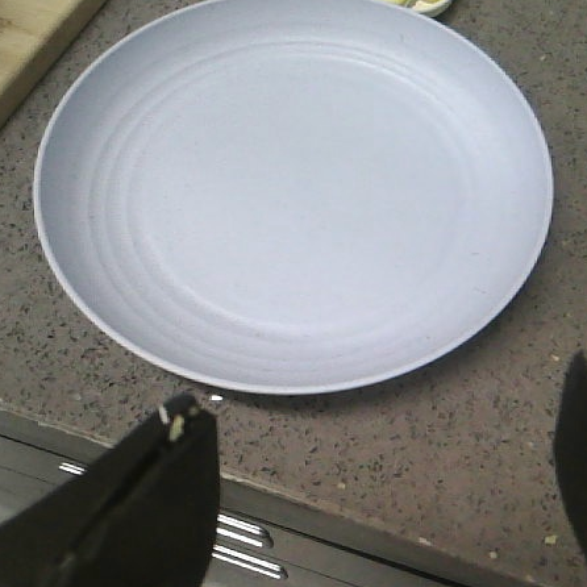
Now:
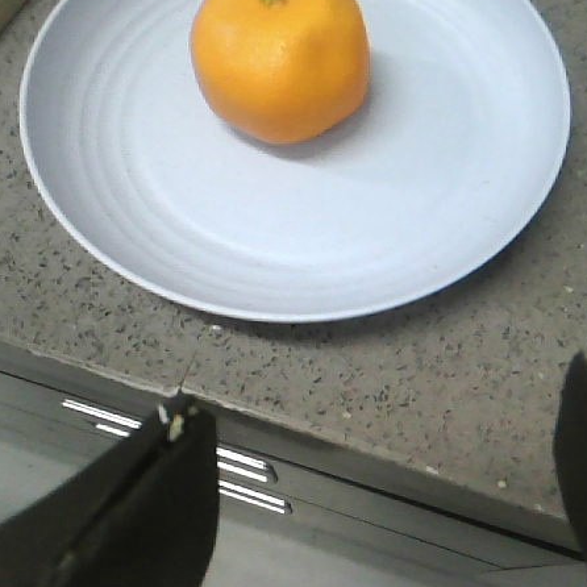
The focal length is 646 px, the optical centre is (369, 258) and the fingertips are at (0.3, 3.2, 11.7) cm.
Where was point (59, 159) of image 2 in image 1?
[69, 233]
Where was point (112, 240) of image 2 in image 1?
[117, 311]
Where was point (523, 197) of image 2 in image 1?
[511, 267]
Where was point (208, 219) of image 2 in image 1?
[209, 289]
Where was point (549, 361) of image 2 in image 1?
[538, 430]
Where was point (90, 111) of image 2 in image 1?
[99, 185]
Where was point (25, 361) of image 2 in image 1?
[30, 430]
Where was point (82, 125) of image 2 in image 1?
[91, 199]
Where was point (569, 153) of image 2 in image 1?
[553, 224]
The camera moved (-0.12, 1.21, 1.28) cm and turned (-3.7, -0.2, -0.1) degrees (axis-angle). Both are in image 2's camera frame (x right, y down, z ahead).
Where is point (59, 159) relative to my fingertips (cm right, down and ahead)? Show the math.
In image 1: (69, 233)
Lens distortion: small
Without the rotation = (69, 233) rotated by (3.7, 0.2, 0.1) degrees = (70, 191)
Shift in y = 191 - 159 = 32 px
Pixels from centre = 191 - 258 = -67 px
Depth = (focal length × move down - pixels from centre × move ahead) / shift = (646 × 1.21 - (-67) × 1.28) / 32 = (781.66 - (-85.76)) / 32 = 867.42 / 32 = 27.1 cm
Right of the camera = (x - centre x) × depth / focal length = (59 - 369) × 27.1 / 646 = -13.0 cm
Down from the camera = (y - centre y) × depth / focal length = (159 - 258) × 27.1 / 646 = -4.2 cm
From the fingertips = (right, down, depth) - fingertips = (-13.0, -4.2, 27.1) - (0.3, 3.2, 11.7) = (-13.3, -7.4, 15.4) cm
If I closed now, would that point be between the fingertips? no
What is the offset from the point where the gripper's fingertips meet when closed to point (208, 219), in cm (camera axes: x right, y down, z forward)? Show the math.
In image 1: (209, 289)
Lens distortion: small
Without the rotation = (209, 289) rotated by (3.7, 0.2, 0.1) degrees = (212, 247)
Shift in y = 247 - 219 = 28 px
Pixels from centre = 247 - 258 = -11 px
Depth = (focal length × move down - pixels from centre × move ahead) / shift = (646 × 1.21 - (-11) × 1.28) / 28 = (781.66 - (-14.08)) / 28 = 795.74 / 28 = 28.4 cm
Right of the camera = (x - centre x) × depth / focal length = (208 - 369) × 28.4 / 646 = -7.1 cm
Down from the camera = (y - centre y) × depth / focal length = (219 - 258) × 28.4 / 646 = -1.7 cm
From the fingertips = (right, down, depth) - fingertips = (-7.1, -1.7, 28.4) - (0.3, 3.2, 11.7) = (-7.4, -4.9, 16.7) cm
If I closed now, would that point be between the fingertips? no
